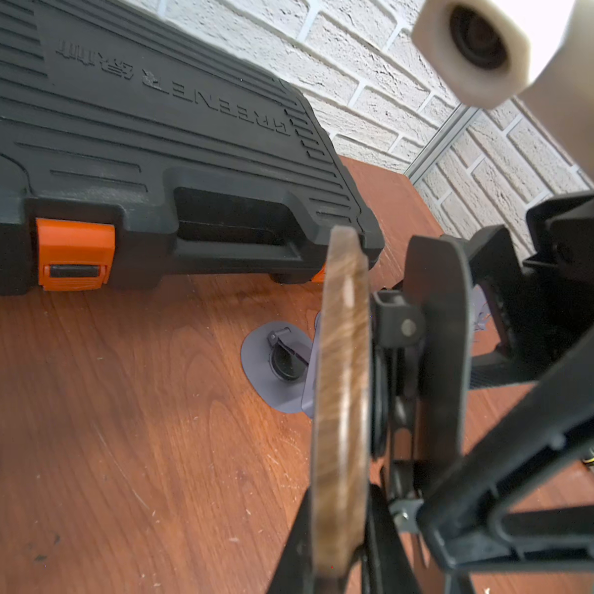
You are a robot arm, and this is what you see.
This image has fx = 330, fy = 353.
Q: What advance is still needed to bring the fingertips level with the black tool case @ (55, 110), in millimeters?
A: 174 millimeters.
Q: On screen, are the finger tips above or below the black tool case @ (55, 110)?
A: Below.
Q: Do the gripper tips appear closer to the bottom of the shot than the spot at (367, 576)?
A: No.
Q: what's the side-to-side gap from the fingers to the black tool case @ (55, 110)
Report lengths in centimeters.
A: Left by 17.9 centimeters.
